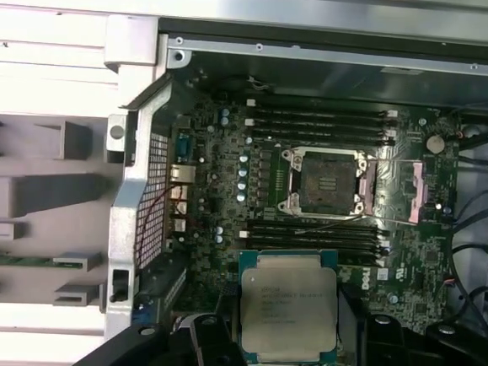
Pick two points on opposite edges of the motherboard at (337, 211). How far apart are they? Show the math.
Physical size ~ 30.0 cm
Edges: (171, 198), (451, 220)
Size in the image = sqrt((451 - 171)**2 + (220 - 198)**2) = 281 px
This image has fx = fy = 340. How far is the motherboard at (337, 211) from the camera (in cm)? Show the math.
Depth = focal length * physical size / size in the image = 340 * 30.0 / 281 = 36.3 cm
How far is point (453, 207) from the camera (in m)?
0.366
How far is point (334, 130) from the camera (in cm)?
36.0
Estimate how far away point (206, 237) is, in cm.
35.9
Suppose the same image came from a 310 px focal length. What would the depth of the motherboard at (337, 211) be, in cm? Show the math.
Depth = focal length * physical size / size in the image = 310 * 30.0 / 281 = 33.1 cm
